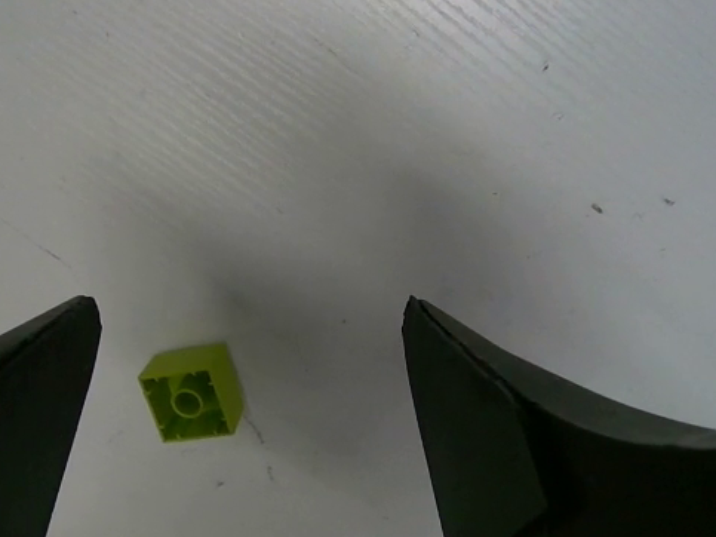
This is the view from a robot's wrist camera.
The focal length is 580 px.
- What distance is the green lego from the camera at? Tell me briefly.
- Somewhere near 22.9 centimetres.
- sideways offset the green lego vs gripper
Tell me briefly.
- Looks like 2.7 centimetres left.
